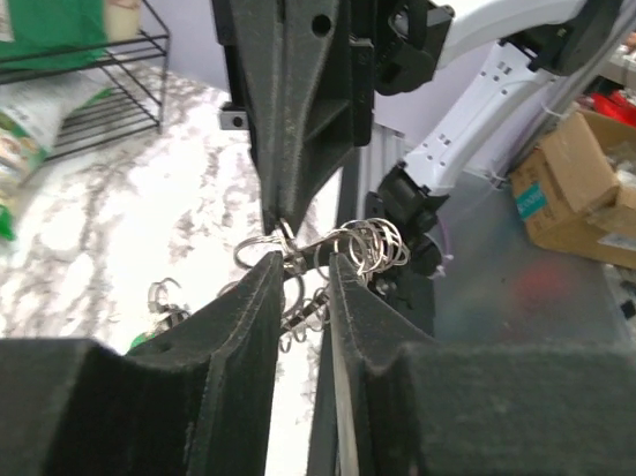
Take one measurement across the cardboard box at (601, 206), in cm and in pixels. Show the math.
True span ~ 25.0 cm
Edges: (590, 257), (621, 124)
Span in pixels = sqrt((621 - 590)**2 + (257 - 124)**2) = 137 px
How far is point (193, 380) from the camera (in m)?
0.05
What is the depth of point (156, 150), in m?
0.67
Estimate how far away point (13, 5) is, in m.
0.43
